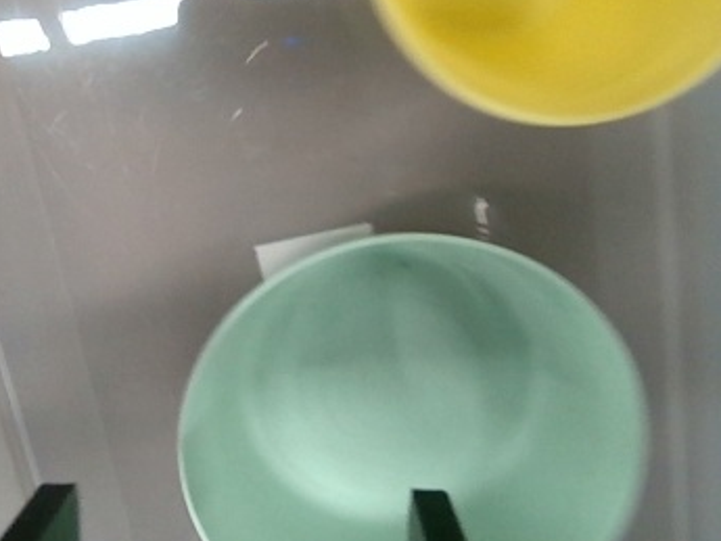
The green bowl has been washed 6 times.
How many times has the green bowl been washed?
The green bowl has been washed 6 times.
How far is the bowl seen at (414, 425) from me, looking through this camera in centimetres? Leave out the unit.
26.8
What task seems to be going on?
The gripper seems to be reaching for one of the bowls, perhaps to pick it up.
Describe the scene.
Two round, open bowls, one pale green and one yellow, sit on a shiny greyish-brown surface with bright reflections at the top left. A white piece of something flat sticks out from behind the green one. Dark gripper tips show at the bottom edge.
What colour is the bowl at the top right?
The bowl at the top right is yellow.
